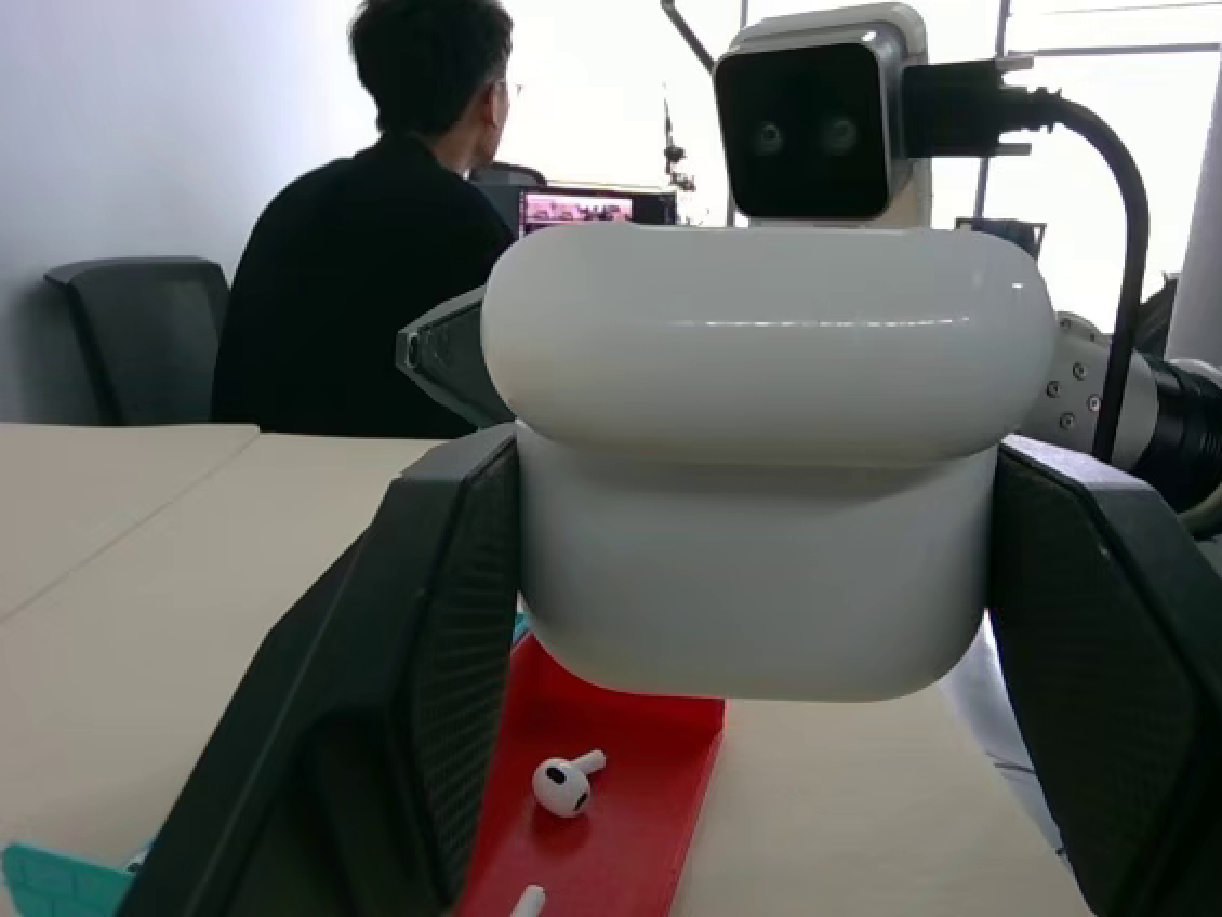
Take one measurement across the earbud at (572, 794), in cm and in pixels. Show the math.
Physical span ~ 1.8 cm
Edge pixels: (567, 763), (576, 814)
Span in the image = sqrt((576 - 567)**2 + (814 - 763)**2) = 52 px
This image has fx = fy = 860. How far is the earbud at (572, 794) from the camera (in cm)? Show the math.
Distance from the camera = focal length * physical span / span in the image = 860 * 1.8 / 52 = 29.8 cm
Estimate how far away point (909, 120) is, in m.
0.193
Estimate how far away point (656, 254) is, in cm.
8.0
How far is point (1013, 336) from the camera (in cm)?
7.5
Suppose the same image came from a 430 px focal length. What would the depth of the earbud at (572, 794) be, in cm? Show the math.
Distance from the camera = focal length * physical span / span in the image = 430 * 1.8 / 52 = 14.9 cm
